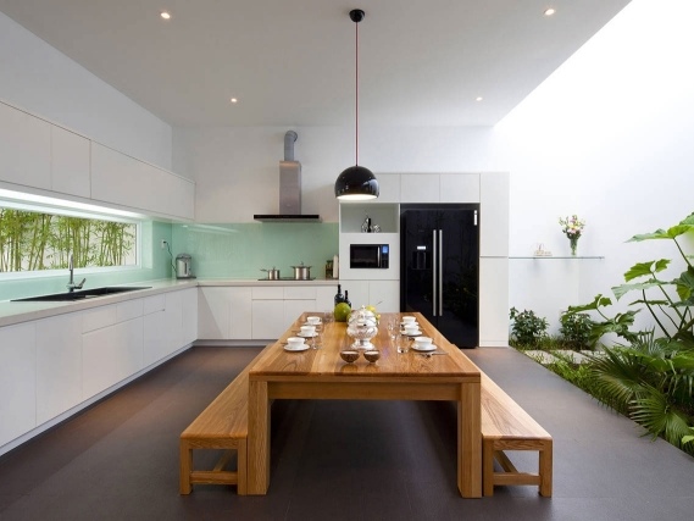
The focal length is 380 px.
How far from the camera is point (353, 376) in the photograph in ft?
5.74

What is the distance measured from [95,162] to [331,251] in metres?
2.88

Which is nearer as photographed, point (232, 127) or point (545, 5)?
point (545, 5)

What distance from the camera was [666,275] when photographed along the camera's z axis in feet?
12.2

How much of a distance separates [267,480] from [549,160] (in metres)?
5.11

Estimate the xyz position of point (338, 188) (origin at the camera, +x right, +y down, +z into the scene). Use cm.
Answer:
(-6, -50, 266)

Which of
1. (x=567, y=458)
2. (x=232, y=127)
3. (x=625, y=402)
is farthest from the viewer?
(x=232, y=127)

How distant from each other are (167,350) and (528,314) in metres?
4.47

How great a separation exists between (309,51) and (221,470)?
3.11 m

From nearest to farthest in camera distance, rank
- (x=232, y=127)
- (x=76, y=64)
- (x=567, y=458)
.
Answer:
(x=567, y=458) < (x=76, y=64) < (x=232, y=127)

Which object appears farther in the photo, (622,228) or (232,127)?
(232,127)

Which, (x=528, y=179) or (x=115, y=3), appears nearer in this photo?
(x=115, y=3)

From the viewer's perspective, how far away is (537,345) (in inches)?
189

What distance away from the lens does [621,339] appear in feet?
14.3

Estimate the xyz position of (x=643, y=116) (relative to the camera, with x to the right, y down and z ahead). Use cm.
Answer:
(328, -159, 410)

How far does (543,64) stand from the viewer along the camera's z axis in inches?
133

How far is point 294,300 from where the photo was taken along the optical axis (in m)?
4.81

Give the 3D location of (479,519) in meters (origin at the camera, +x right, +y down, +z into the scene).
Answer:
(0.61, 1.18, 1.72)

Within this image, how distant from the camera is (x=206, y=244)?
5.43 meters

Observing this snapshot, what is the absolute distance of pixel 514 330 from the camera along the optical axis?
5.02 m

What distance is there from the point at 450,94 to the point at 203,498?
4.09 meters

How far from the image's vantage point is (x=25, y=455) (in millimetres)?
2390

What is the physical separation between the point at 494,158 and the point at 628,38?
1917mm
